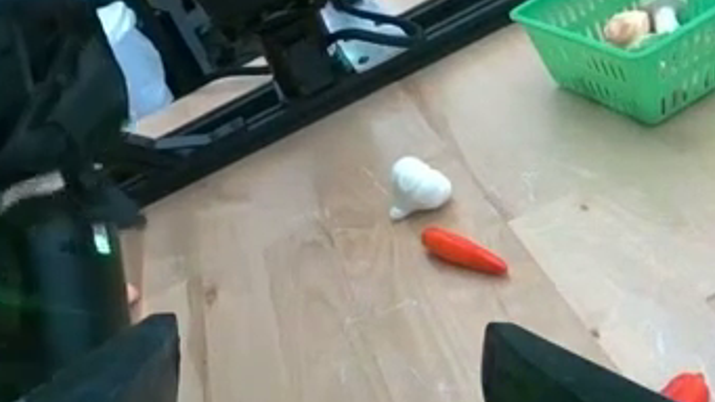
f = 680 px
**Can you tell how far the spot at 544,266 is from the camera? Roughly is fine. Use a full sentence.**
The distance between the camera and the spot at 544,266 comes out to 35 cm.

**what is distance of the spot at 365,172 to the camera
Roughly is fine. Tell me briefly.**
The spot at 365,172 is at a depth of 48 cm.

**Please estimate how far the spot at 282,323 lies from the spot at 282,137. Roughly is fine. Use a full sentence.**
distance from the spot at 282,323 to the spot at 282,137 is roughly 21 cm

**Less than 30 cm between the lens and the spot at 282,323? (yes/no)**
No.

